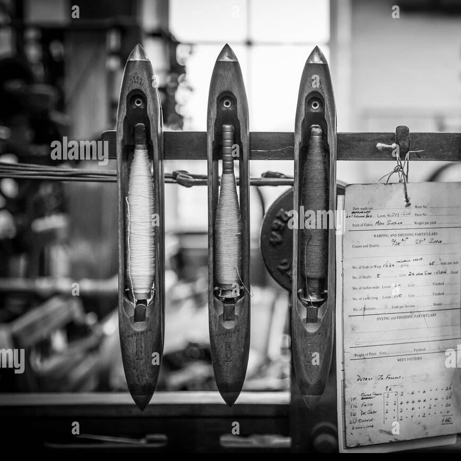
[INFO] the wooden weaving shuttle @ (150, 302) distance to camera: 97.6 cm
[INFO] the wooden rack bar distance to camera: 101.4 cm
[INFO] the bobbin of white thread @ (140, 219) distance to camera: 97.0 cm
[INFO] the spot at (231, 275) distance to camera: 97.4 cm
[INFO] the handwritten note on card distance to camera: 103.4 cm
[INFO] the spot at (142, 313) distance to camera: 97.7 cm
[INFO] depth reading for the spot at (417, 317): 103.8 cm
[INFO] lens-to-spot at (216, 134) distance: 97.4 cm
